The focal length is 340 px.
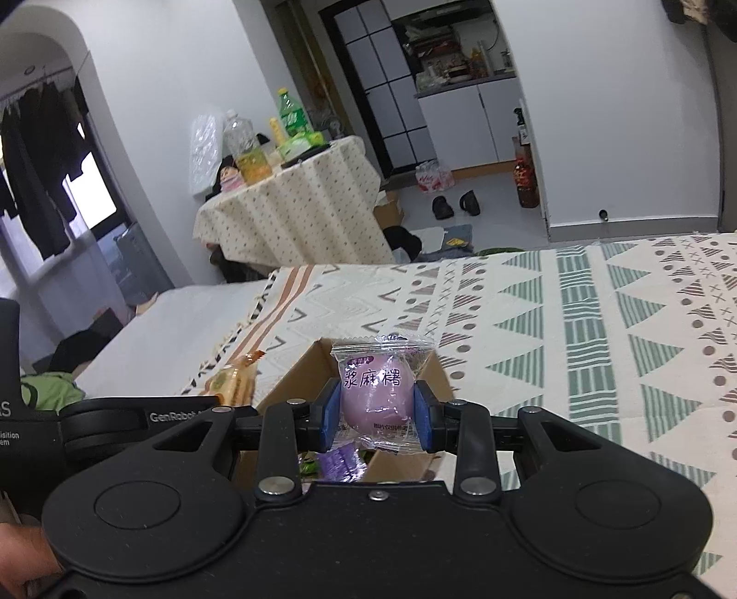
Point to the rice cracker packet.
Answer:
(233, 380)

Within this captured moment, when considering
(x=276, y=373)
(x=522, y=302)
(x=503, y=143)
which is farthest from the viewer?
(x=503, y=143)

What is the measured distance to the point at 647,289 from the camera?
38.1cm

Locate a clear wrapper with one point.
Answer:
(376, 396)

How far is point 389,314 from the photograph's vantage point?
593 mm

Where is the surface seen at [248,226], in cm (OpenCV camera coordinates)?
(-37.2, -21.8, 92.0)

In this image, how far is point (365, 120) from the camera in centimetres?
306.1

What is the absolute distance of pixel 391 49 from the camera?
2523 mm

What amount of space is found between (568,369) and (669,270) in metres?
0.259

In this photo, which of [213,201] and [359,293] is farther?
[213,201]

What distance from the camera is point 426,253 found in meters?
1.748

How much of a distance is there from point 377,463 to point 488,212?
6.262 feet

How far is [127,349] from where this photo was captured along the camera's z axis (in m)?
0.905

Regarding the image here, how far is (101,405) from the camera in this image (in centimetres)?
10.1

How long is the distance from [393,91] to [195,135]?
2.008m

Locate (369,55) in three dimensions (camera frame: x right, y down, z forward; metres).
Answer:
(-0.083, -2.321, 2.628)

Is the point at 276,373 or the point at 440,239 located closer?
the point at 276,373

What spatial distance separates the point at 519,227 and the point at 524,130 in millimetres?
506

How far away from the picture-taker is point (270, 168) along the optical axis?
876 millimetres
